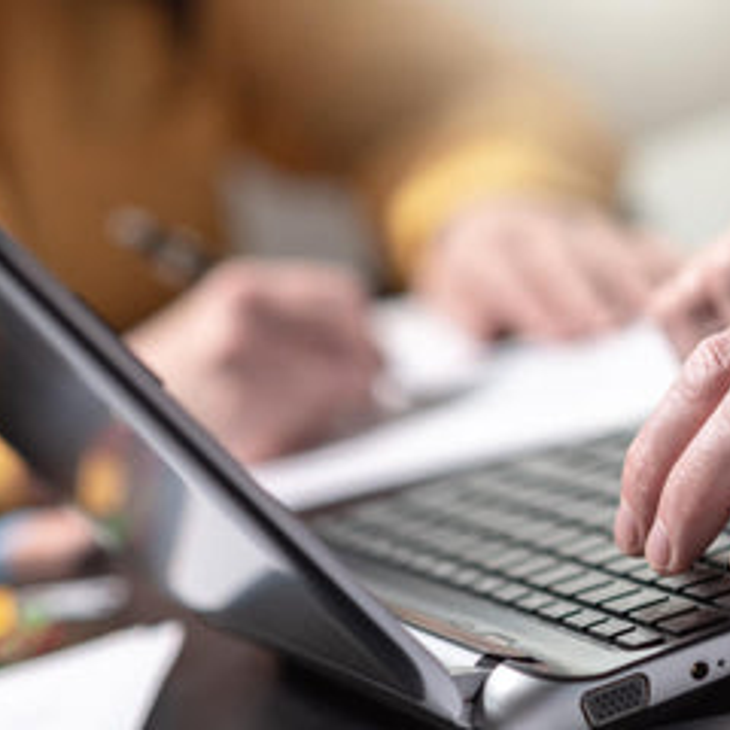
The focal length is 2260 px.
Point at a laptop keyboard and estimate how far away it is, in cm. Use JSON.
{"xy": [582, 561], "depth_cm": 56.4}
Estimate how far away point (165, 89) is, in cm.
129.1
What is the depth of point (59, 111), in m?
1.21
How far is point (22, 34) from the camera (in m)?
1.18
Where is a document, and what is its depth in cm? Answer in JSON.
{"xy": [479, 406], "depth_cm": 89.2}
